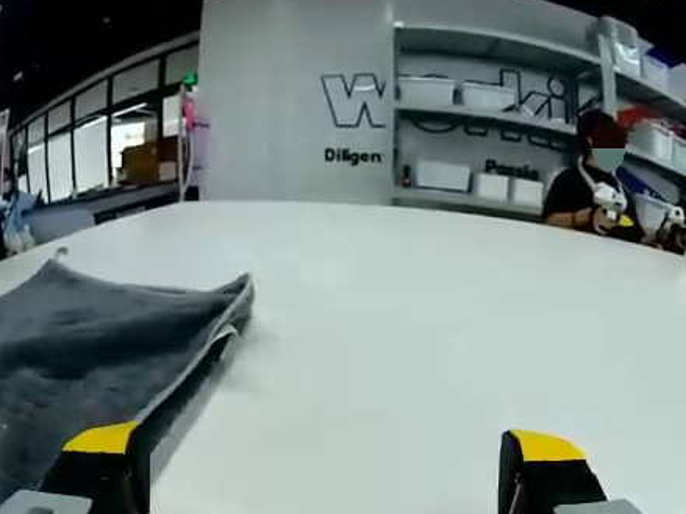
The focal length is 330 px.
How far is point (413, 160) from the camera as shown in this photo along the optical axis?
246.8 cm

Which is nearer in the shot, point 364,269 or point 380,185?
point 364,269

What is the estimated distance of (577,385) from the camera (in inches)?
7.43

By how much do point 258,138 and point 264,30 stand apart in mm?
997

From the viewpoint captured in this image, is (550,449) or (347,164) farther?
(347,164)

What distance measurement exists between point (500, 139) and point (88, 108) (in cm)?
504.1

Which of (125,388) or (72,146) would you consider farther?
(72,146)

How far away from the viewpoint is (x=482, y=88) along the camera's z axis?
6.391 ft

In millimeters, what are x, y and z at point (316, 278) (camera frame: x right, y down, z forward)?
(-31, 26, 384)

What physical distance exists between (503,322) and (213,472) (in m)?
0.275

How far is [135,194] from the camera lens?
2126 millimetres

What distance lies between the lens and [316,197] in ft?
8.869

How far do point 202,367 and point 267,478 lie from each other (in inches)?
3.60

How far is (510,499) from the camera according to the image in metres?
0.066

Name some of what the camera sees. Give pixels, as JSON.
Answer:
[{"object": "shelves", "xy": [502, 122]}]

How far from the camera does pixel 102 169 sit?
137.73 inches

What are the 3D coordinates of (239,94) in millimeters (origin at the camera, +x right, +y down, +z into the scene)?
(-837, -1390, 2457)

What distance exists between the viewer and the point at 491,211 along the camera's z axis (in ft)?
7.826
